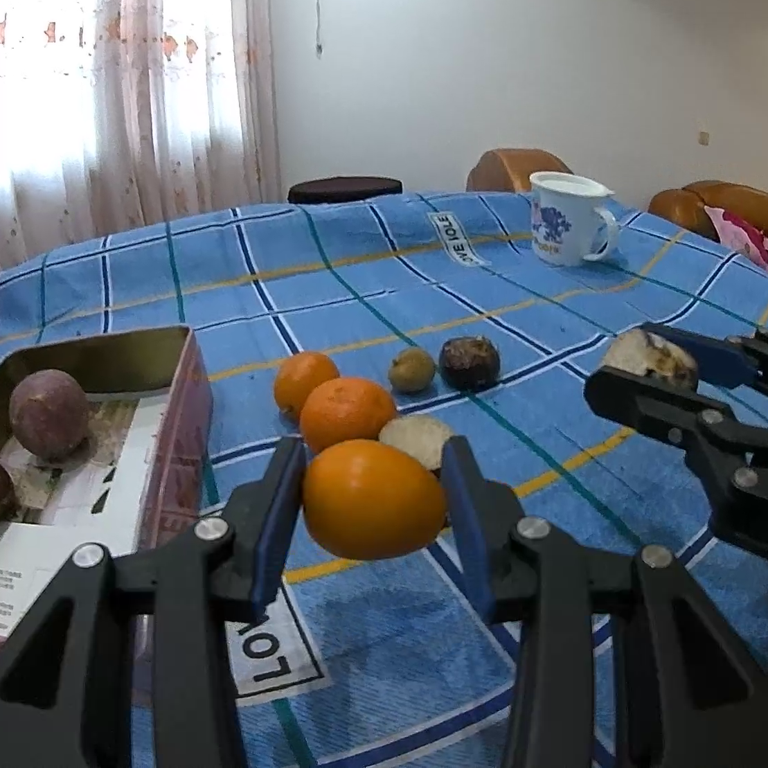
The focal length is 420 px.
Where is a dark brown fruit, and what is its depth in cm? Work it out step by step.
Position in the image: (467, 363)
Edge pixels: (439, 364), (500, 364)
Span in the image = 500 - 439 = 61 px
Actual span ≈ 3.8 cm
Distance = focal length × actual span / span in the image = 420 × 3.8 / 61 = 26.2 cm
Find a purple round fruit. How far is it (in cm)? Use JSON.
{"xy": [48, 406], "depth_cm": 17.3}
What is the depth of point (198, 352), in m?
0.23
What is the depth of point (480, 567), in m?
0.07
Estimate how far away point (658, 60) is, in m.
1.84
